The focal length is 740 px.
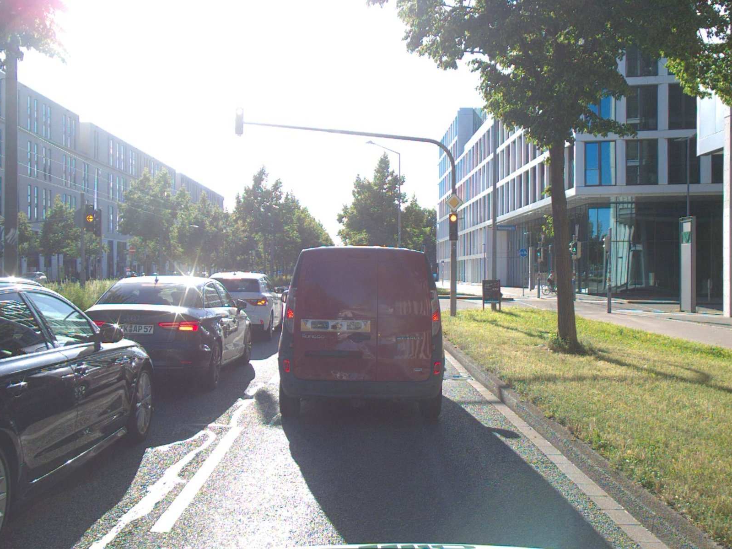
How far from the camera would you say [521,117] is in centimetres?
1405

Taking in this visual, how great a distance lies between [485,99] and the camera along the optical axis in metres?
14.7

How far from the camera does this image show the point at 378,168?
224ft

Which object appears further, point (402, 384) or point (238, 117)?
point (238, 117)

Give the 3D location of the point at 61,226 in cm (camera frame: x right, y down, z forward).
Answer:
(-3219, -481, 7858)

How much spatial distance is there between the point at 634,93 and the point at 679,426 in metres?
8.58

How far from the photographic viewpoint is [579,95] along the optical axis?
13425 mm

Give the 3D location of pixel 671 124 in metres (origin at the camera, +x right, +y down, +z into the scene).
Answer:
(20.16, -9.43, 48.32)

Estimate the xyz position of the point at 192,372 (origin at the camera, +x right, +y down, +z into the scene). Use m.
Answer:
(-2.09, 1.12, 8.94)

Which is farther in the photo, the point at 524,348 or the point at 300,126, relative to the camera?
the point at 300,126

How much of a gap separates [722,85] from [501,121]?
3.88 meters

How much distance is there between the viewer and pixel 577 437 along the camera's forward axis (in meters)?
6.53

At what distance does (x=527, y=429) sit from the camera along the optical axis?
7482mm

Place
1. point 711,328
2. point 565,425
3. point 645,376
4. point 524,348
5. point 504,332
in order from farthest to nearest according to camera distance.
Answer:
1. point 711,328
2. point 504,332
3. point 524,348
4. point 645,376
5. point 565,425

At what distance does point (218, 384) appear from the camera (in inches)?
381

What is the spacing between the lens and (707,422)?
725 cm

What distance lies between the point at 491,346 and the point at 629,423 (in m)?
6.84

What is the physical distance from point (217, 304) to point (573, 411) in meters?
5.11

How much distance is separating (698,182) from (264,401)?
150ft

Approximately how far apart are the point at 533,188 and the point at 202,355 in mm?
56355

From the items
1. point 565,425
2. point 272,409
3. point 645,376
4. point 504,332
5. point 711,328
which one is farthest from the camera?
point 711,328

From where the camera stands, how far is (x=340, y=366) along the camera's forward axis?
746cm

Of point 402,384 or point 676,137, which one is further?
point 676,137
